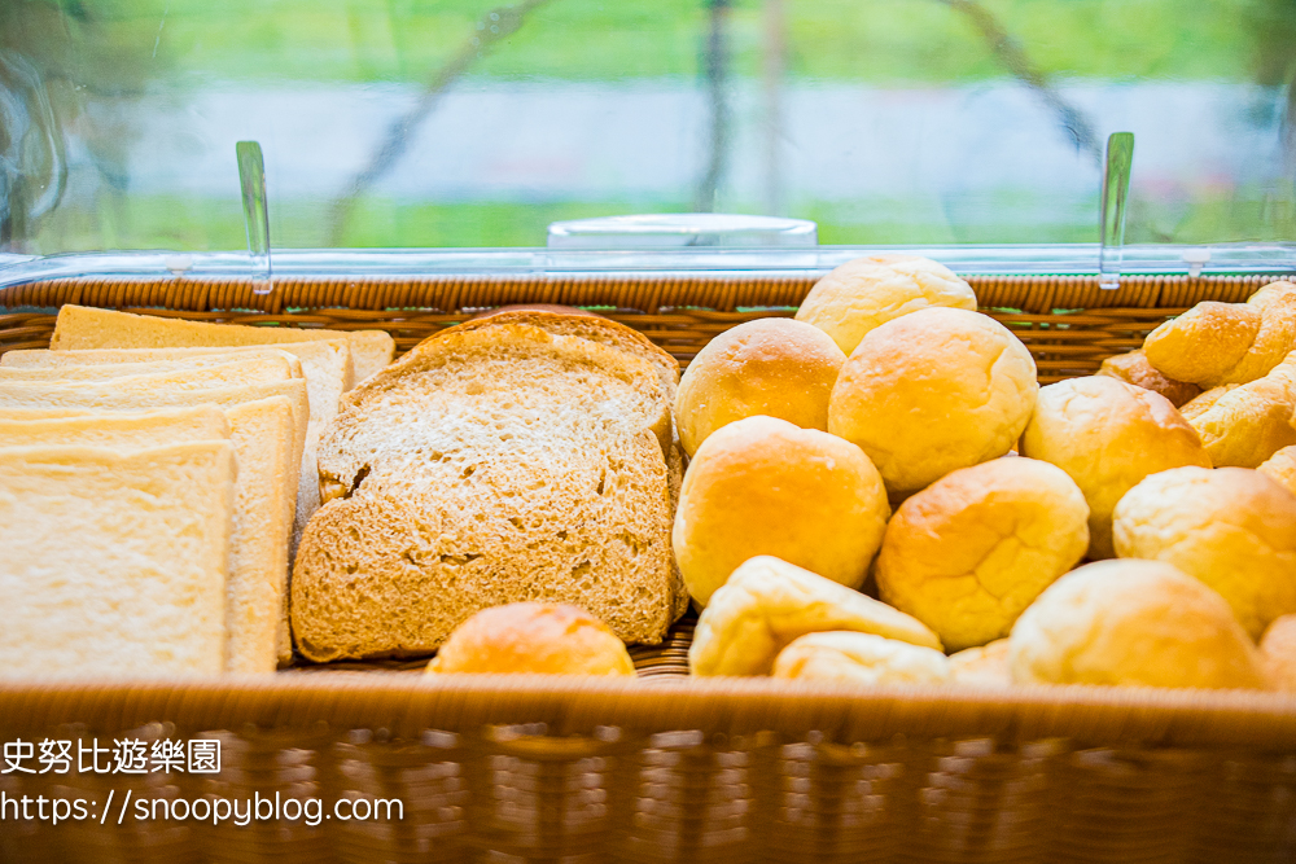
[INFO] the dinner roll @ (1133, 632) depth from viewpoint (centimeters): 28.8
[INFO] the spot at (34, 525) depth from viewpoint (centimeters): 39.0
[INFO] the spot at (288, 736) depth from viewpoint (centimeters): 28.5
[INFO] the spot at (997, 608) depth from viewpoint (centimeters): 34.8
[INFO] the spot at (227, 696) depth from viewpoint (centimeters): 27.9
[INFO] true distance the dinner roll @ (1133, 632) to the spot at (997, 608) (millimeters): 63
